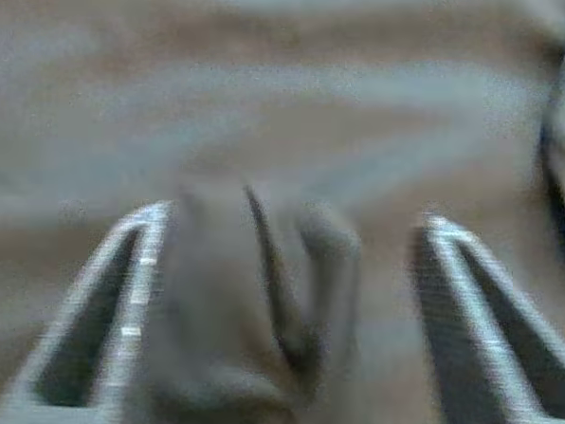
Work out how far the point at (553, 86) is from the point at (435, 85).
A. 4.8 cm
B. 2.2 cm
A
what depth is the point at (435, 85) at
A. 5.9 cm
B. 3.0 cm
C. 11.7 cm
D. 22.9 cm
D
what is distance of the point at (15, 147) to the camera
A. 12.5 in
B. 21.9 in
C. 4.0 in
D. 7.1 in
D
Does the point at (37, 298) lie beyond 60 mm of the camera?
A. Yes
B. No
A
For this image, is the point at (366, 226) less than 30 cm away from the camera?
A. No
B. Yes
B
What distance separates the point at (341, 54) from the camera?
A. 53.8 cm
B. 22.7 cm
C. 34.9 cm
B
